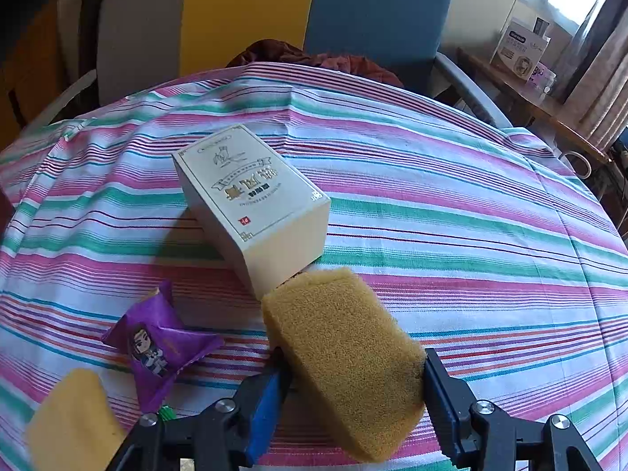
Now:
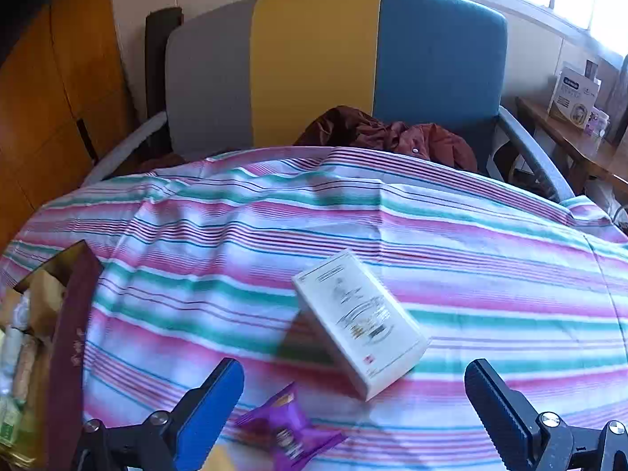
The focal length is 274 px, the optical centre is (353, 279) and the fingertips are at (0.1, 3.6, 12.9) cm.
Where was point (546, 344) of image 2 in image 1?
[489, 245]
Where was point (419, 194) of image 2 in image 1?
[335, 98]
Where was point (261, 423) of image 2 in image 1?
[125, 328]
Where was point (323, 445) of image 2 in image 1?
[195, 354]
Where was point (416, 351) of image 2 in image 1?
[309, 210]
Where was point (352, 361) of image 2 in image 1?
[224, 227]
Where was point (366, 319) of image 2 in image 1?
[247, 179]
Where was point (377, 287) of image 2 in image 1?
[266, 149]
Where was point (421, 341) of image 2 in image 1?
[318, 201]
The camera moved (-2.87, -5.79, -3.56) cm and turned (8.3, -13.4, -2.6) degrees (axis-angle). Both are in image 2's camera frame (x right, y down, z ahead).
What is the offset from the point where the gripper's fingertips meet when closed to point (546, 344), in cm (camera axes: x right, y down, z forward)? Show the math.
Same point in image 1: (489, 245)
Lens distortion: too large to triangulate
Estimated depth ≈ 21.2 cm
Right of the camera ≈ 18.7 cm
Down from the camera ≈ 6.4 cm
Offset = (right, down, depth) - fingertips = (18.7, 6.4, 21.2) - (0.1, 3.6, 12.9) = (18.6, 2.8, 8.3) cm
If I closed now, would that point be between the fingertips? no
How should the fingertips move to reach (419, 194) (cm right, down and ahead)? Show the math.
Same point in image 1: (335, 98)
Lens distortion: too large to triangulate
Estimated depth ≈ 31.6 cm
Right of the camera ≈ 8.0 cm
Down from the camera ≈ -10.4 cm
Offset = (right, down, depth) - fingertips = (8.0, -10.4, 31.6) - (0.1, 3.6, 12.9) = (7.9, -14.0, 18.7) cm
If I closed now, would that point be between the fingertips? no
